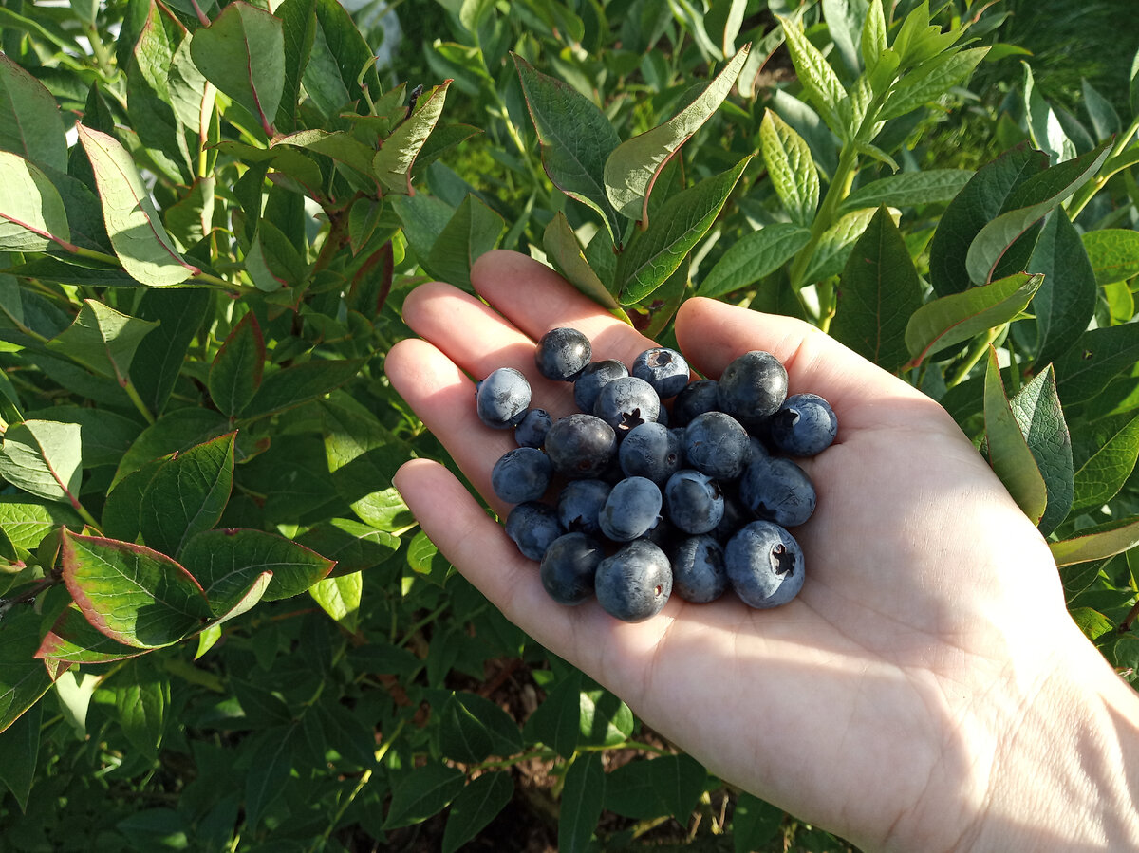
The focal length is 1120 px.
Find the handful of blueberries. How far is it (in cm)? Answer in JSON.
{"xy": [657, 478], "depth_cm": 26.2}
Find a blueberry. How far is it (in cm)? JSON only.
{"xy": [764, 565], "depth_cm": 24.3}
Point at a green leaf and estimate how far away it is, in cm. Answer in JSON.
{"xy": [571, 140], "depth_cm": 23.6}
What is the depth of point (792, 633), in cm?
24.5
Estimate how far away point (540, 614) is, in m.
0.256
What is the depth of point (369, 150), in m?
0.216
